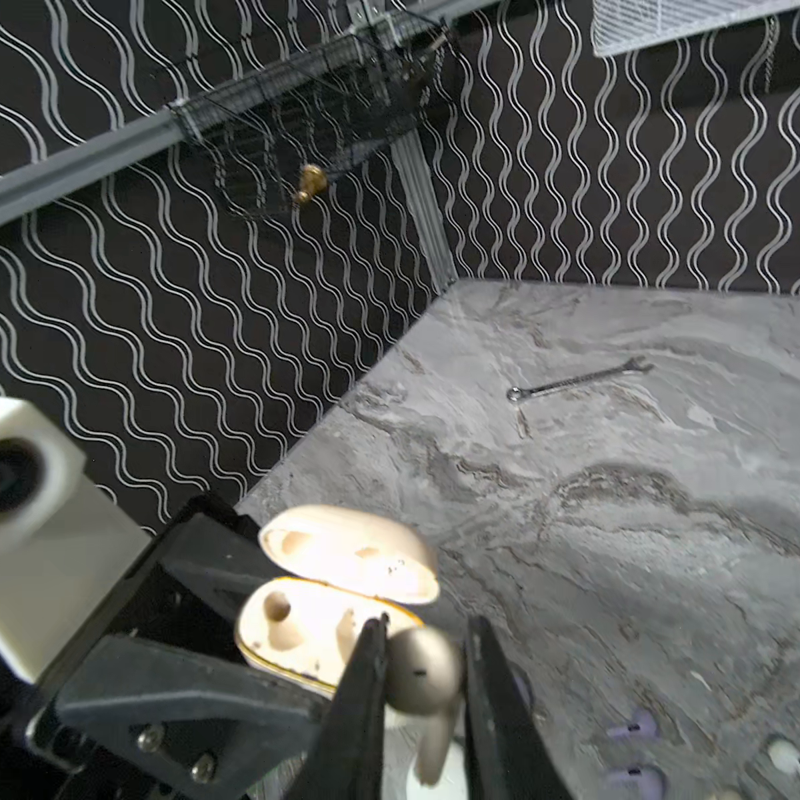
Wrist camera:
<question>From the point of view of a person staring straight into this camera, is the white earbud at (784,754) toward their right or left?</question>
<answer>left</answer>
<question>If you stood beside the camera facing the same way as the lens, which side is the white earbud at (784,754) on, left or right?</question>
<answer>right</answer>
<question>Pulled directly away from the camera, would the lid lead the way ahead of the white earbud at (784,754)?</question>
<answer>no</answer>
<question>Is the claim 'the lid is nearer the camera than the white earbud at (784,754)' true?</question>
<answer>yes</answer>
